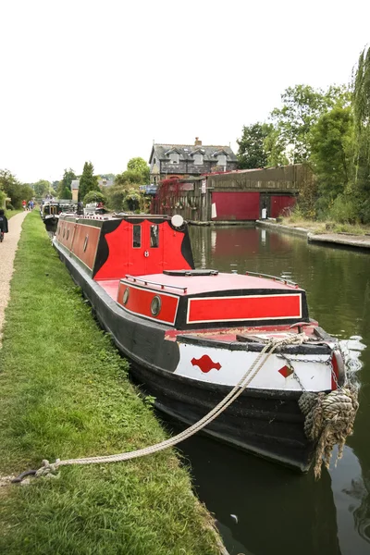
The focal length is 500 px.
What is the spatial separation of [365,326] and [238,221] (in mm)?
36743

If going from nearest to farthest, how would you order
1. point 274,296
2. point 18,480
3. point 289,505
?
point 18,480
point 289,505
point 274,296

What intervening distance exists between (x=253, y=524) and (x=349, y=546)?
2.62 feet

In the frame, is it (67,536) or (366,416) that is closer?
(67,536)

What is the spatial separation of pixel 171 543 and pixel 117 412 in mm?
1944

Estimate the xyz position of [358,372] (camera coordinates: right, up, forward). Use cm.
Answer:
(279, -152, 798)

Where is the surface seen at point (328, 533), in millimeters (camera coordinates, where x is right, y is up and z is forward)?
(1242, -2208, 4293)

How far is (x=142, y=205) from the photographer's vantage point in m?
59.7

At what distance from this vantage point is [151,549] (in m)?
3.06

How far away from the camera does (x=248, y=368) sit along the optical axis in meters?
5.09

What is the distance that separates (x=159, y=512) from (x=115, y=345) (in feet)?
14.1

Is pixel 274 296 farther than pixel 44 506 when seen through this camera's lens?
Yes

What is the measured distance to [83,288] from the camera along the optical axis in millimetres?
11078

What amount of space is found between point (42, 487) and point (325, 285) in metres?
13.1

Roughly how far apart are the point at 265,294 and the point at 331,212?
2918 centimetres

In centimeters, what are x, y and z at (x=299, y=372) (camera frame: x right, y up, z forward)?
(112, -93, 488)

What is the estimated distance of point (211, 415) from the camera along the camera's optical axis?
5129 mm

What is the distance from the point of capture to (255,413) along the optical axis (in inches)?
203

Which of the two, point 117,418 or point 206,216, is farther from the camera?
point 206,216

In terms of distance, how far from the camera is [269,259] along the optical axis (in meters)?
21.3

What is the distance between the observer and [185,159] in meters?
66.9

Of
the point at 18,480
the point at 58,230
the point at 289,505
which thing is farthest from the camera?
the point at 58,230

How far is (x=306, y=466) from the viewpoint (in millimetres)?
5066
